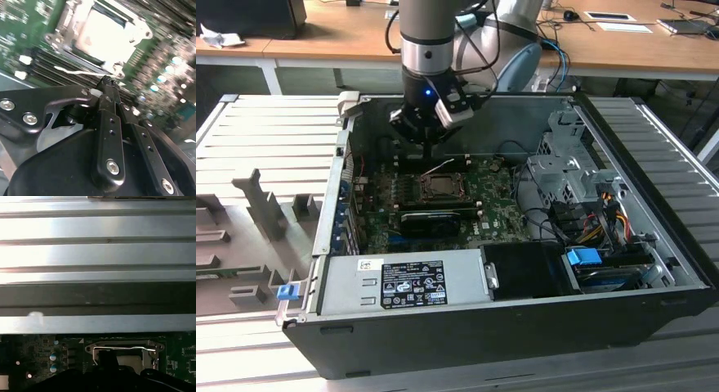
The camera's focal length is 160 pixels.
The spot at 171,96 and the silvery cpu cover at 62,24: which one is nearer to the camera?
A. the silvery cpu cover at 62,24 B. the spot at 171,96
A
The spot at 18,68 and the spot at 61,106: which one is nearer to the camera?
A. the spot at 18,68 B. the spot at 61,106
B
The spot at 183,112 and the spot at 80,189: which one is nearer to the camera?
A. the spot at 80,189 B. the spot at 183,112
A
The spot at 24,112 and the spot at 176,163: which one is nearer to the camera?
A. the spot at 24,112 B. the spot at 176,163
A
